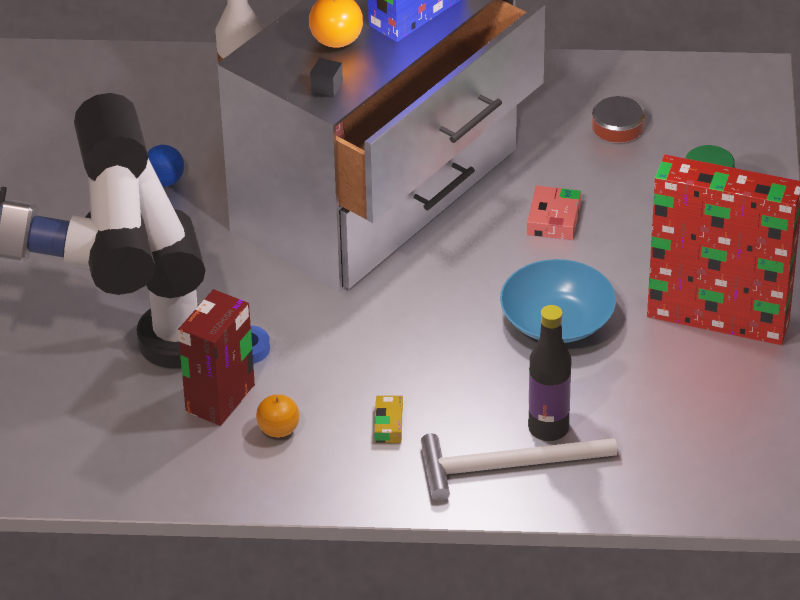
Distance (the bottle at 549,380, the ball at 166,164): 0.8 metres.
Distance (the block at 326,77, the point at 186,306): 0.4 metres.
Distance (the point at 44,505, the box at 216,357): 0.3 metres.
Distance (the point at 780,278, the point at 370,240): 0.6 metres.
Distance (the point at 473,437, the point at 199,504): 0.4 metres.
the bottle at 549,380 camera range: 4.3 metres.
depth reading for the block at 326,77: 4.4 metres.
